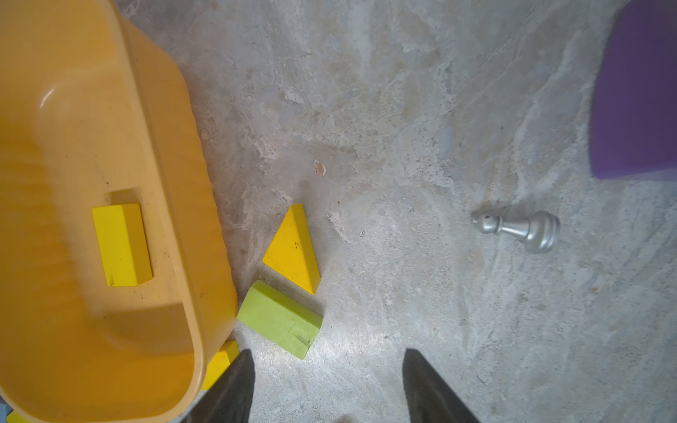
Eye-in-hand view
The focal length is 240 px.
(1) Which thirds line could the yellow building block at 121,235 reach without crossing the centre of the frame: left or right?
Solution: Left.
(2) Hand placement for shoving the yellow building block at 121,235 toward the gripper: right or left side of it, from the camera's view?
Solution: Left.
